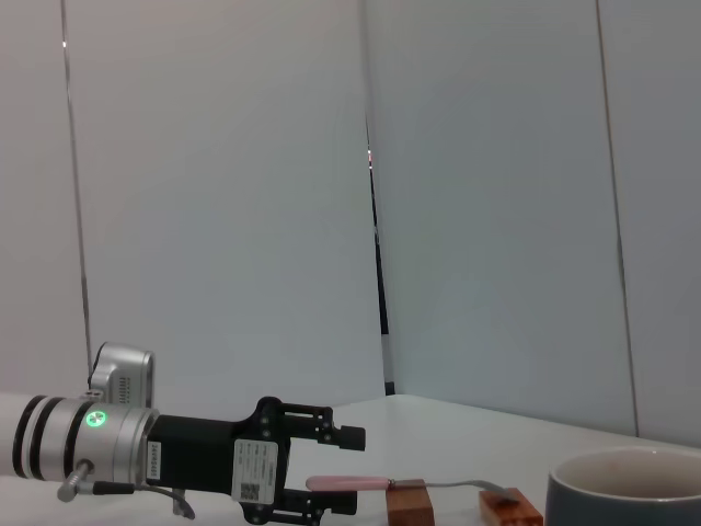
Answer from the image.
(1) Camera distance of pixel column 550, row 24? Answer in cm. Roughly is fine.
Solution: Maybe 72 cm.
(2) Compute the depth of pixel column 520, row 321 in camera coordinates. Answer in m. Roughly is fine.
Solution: It's 0.79 m away.
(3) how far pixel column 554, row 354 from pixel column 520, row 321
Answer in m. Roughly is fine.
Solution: 0.06 m or so.
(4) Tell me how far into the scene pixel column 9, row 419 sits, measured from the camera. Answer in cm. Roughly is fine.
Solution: I'd estimate 42 cm.
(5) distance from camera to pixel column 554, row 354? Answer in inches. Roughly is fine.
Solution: Approximately 30 in.
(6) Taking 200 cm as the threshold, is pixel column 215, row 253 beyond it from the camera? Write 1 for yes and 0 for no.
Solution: 0
